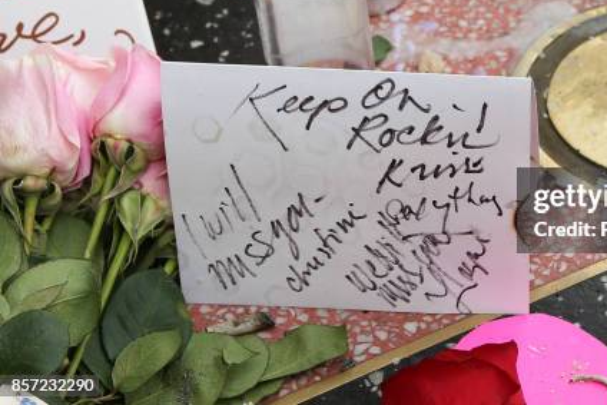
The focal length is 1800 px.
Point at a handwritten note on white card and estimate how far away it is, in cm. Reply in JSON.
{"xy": [348, 186], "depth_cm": 85.1}
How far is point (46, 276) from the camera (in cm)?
82.4
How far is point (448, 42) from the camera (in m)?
1.019
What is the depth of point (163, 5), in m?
1.060
